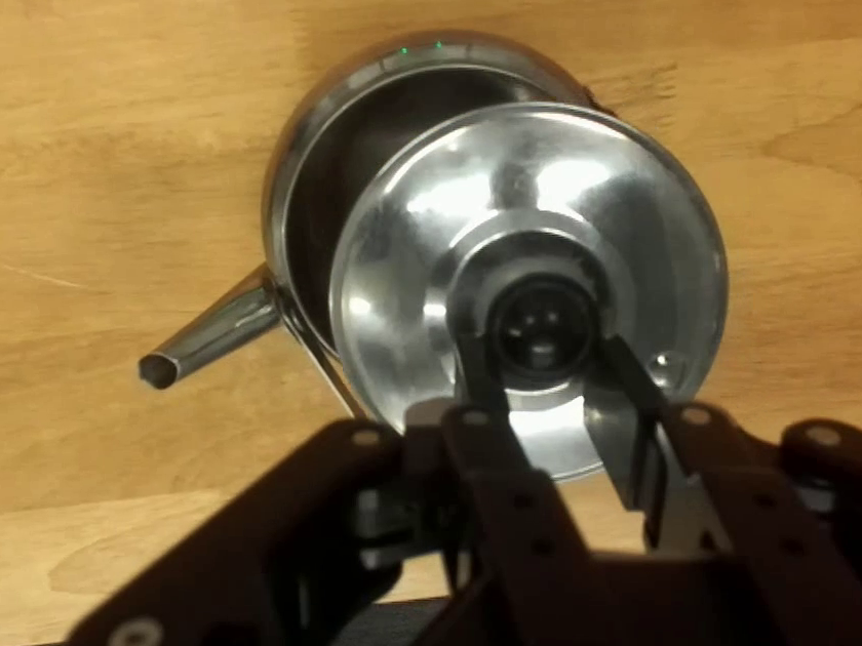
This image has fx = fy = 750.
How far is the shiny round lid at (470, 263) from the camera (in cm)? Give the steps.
True size ≈ 9.0 cm
Edges: (333, 278), (720, 237)
Size in pixels = sqrt((720 - 333)^2 + (278 - 237)^2) = 389 px
Distance = focal length * true size / size in pixels = 750 * 9.0 / 389 = 17.4 cm
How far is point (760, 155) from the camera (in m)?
0.282
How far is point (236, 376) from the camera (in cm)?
30.7
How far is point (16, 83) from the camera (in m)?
0.264
